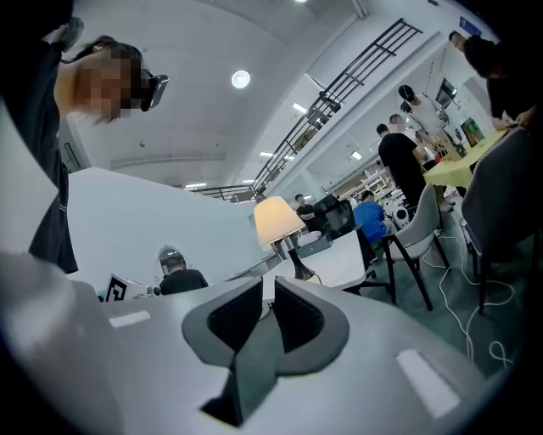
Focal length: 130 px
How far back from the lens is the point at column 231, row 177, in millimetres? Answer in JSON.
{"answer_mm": 6357}
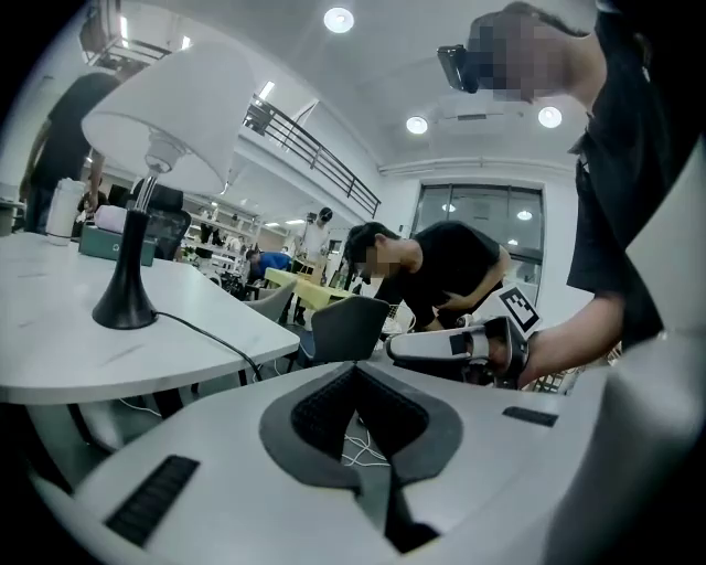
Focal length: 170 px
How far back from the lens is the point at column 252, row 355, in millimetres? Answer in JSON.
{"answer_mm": 175}
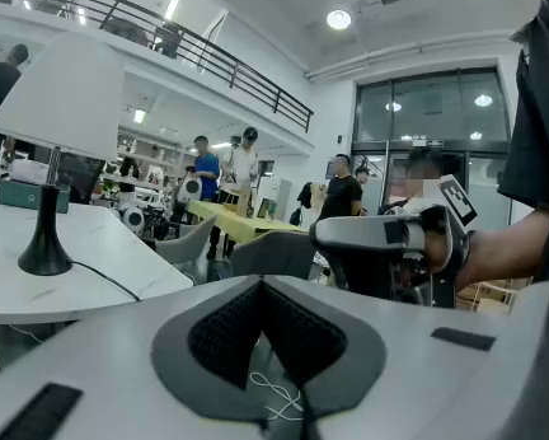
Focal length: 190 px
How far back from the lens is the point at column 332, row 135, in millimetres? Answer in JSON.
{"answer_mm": 4432}
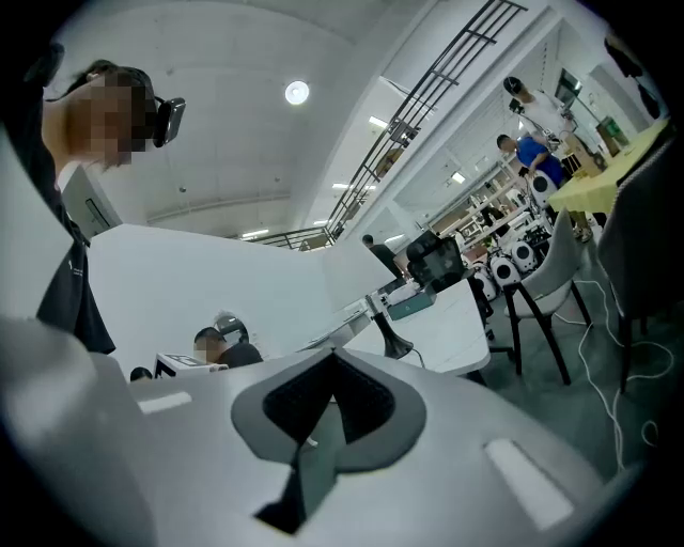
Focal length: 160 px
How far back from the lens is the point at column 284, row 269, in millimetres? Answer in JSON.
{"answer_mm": 2606}
